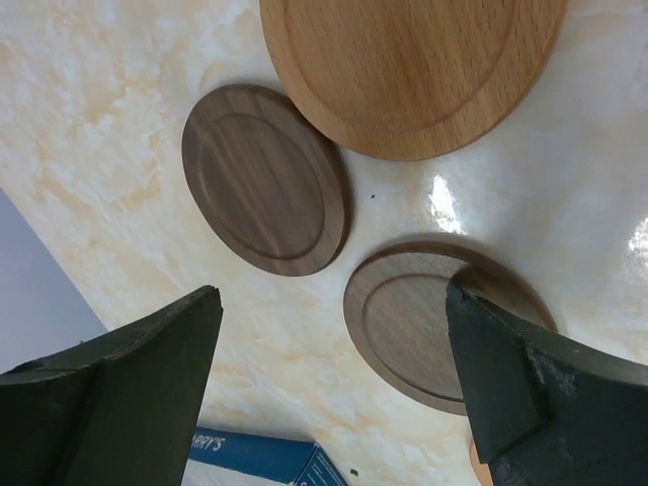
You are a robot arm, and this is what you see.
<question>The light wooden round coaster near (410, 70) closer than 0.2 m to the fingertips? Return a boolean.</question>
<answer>True</answer>
